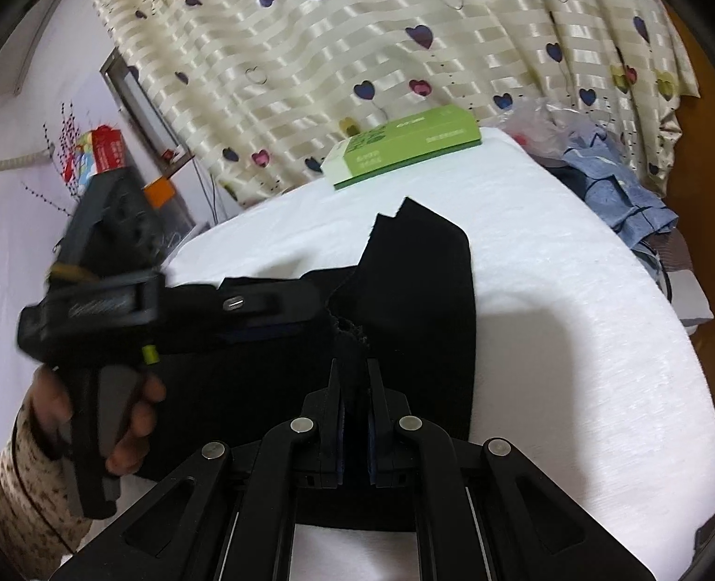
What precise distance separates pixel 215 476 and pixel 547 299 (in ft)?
0.600

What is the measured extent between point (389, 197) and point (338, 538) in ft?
1.074

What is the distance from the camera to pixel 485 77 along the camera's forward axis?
44.2 centimetres

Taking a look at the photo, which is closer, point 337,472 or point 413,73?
point 337,472

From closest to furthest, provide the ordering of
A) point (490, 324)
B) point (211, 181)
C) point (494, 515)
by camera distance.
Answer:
point (494, 515), point (490, 324), point (211, 181)

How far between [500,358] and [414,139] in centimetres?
33.1

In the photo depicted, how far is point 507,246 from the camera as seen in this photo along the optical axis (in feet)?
0.636

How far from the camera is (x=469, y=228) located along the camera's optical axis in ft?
0.745

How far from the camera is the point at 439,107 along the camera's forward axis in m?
0.415

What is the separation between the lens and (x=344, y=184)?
1.356ft

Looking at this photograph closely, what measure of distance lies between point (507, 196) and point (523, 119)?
36.9 cm

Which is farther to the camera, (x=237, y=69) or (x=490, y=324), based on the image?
(x=237, y=69)

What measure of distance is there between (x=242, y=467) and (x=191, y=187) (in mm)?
929

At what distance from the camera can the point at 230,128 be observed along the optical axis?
58.0cm

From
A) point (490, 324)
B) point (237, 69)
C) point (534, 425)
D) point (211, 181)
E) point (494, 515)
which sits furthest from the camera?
point (211, 181)

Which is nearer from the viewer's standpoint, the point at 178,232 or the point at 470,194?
the point at 470,194

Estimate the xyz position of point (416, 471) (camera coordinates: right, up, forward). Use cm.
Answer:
(1.6, -4.8, 6.4)

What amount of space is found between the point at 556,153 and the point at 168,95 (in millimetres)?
824

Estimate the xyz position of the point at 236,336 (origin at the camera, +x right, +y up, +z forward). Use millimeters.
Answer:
(-52, -19, 115)

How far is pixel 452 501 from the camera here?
4.7 centimetres

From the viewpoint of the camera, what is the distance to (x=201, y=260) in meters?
0.478

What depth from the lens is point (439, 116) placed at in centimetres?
37.4

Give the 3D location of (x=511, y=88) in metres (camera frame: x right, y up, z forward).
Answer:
(0.335, 0.438, 0.443)
